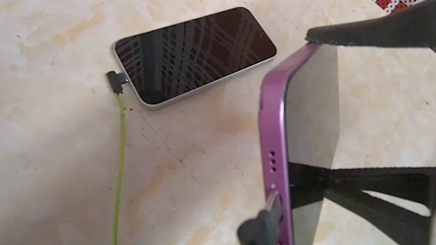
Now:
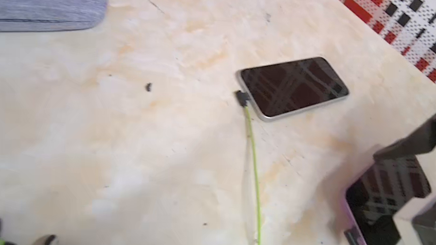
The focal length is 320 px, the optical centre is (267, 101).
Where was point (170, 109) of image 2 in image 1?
out of view
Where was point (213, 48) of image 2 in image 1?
[81, 13]
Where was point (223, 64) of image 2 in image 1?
[94, 34]
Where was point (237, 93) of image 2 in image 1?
[110, 76]
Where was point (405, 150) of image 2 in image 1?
moved
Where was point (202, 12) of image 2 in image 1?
out of view
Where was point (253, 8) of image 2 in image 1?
out of view
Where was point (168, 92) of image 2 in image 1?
out of view
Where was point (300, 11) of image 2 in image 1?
out of view
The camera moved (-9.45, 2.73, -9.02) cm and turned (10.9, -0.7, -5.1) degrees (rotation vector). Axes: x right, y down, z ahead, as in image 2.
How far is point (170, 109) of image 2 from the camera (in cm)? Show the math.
In image 1: out of view, so can't triangulate
Depth ≈ 31.5 cm
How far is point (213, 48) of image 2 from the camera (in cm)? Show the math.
In image 1: (81, 13)
Lens distortion: small, but non-square pixels can throw off triangulation
Depth ≈ 39.3 cm
